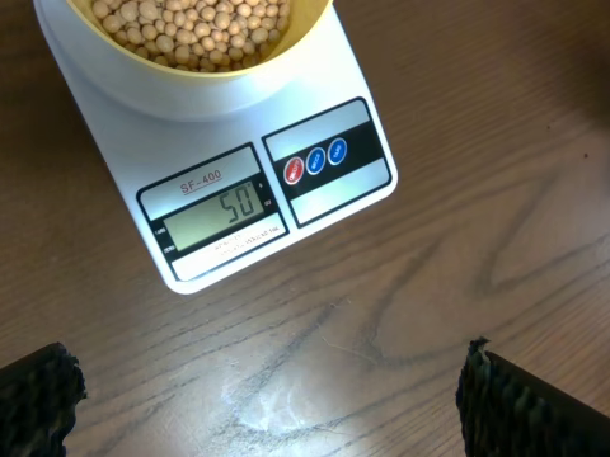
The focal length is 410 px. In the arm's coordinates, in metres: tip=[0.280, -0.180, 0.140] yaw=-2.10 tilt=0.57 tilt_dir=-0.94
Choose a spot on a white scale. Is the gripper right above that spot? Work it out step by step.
White scale: at (239, 182)
Where the gripper would land: (207, 302)
Error right in the picture ~ 0.014 m
Error up in the picture ~ 0.066 m
Picture right, in the arm's axes = (cos(yaw), sin(yaw)) = (cos(-2.10), sin(-2.10)) = (-0.505, -0.863)
Picture up, in the arm's axes = (-sin(yaw), cos(yaw)) = (0.863, -0.505)
Move = error right * picture right + error up * picture up = 0.014 * (-0.505, -0.863) + 0.066 * (0.863, -0.505) = (0.050, -0.045) m
New position = tip + move = (0.280, -0.180) + (0.050, -0.045) = (0.330, -0.225) m
Length of the move = sqrt(0.050**2 + (-0.045)**2) = 0.067 m
Lined up (within 0.02 m)? 0.067 >= 0.02, so no
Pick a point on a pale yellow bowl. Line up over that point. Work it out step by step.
Pale yellow bowl: at (296, 33)
Where the gripper would land: (207, 302)
Error right in the picture ~ 0.029 m
Error up in the picture ~ 0.123 m
Picture right, in the arm's axes = (cos(yaw), sin(yaw)) = (cos(-2.10), sin(-2.10)) = (-0.505, -0.863)
Picture up, in the arm's axes = (-sin(yaw), cos(yaw)) = (0.863, -0.505)
Move = error right * picture right + error up * picture up = 0.029 * (-0.505, -0.863) + 0.123 * (0.863, -0.505) = (0.092, -0.087) m
New position = tip + move = (0.280, -0.180) + (0.092, -0.087) = (0.372, -0.267) m
Length of the move = sqrt(0.092**2 + (-0.087)**2) = 0.127 m
Already lined up (within 0.02 m)? 0.127 >= 0.02, so no
